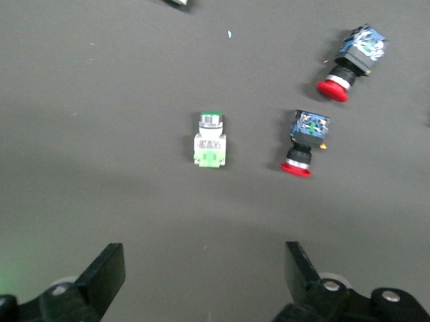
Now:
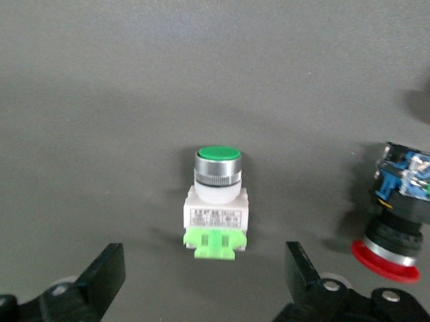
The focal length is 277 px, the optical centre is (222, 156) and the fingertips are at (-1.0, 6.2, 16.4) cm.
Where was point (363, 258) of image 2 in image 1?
[285, 167]
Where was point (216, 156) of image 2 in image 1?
[210, 113]
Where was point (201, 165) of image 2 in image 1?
[202, 118]
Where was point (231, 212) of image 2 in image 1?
[217, 141]
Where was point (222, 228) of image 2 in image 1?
[213, 149]
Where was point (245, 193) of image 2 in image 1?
[224, 135]
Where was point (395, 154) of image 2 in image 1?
[298, 115]
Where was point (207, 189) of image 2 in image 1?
[205, 130]
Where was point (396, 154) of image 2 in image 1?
[298, 114]
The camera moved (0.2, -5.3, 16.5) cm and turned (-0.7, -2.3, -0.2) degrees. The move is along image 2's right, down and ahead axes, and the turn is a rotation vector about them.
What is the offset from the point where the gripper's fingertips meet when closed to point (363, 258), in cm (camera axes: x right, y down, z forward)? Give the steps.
Match in image 1: (285, 167)
Lens distortion: small
Corrected for the turn = (285, 167) rotated by (0.7, 2.3, 0.2) degrees = (297, 164)
Disparity in y = 164 - 258 = -94 px
Pixels from centre = 164 - 156 = 8 px
Depth = (focal length * move down - pixels from centre * move ahead) / disparity = (277 * (-5.3) - 8 * 16.5) / (-94) = (-1468.1 - 132) / (-94) = -1600.1 / (-94) = 17.0 cm
Right of the camera = (x - centre x) * depth / focal length = (363 - 222) * 17.0 / 277 = 8.7 cm
Down from the camera = (y - centre y) * depth / focal length = (258 - 156) * 17.0 / 277 = 6.3 cm
From the fingertips = (right, down, depth) - fingertips = (8.7, 6.3, 17.0) - (-1.0, 6.2, 16.4) = (9.7, 0.1, 0.6) cm
Between the fingers? no
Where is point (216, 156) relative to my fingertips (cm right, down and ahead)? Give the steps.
Match in image 1: (210, 113)
Lens distortion: small
Corrected for the turn = (210, 113) rotated by (0.7, 2.3, 0.2) degrees = (221, 110)
Disparity in y = 110 - 156 = -46 px
Pixels from centre = 110 - 156 = -46 px
Depth = (focal length * move down - pixels from centre * move ahead) / disparity = (277 * (-5.3) - (-46) * 16.5) / (-46) = (-1468.1 - (-759)) / (-46) = -709.1 / (-46) = 15.4 cm
Right of the camera = (x - centre x) * depth / focal length = (216 - 222) * 15.4 / 277 = -0.3 cm
Down from the camera = (y - centre y) * depth / focal length = (156 - 156) * 15.4 / 277 = 0.0 cm
From the fingertips = (right, down, depth) - fingertips = (-0.3, 0.0, 15.4) - (-1.0, 6.2, 16.4) = (0.7, -6.2, -1.0) cm
Between the fingers? no
